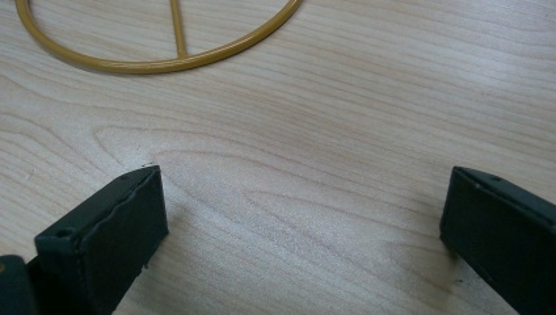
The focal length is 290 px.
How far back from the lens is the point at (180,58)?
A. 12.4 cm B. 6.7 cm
A.

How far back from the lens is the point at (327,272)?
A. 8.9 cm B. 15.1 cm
A.

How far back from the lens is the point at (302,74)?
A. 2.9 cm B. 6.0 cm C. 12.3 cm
C.

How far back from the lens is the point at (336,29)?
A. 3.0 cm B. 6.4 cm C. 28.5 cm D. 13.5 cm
D.

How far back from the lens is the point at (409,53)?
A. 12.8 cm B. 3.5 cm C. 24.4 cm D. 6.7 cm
A.

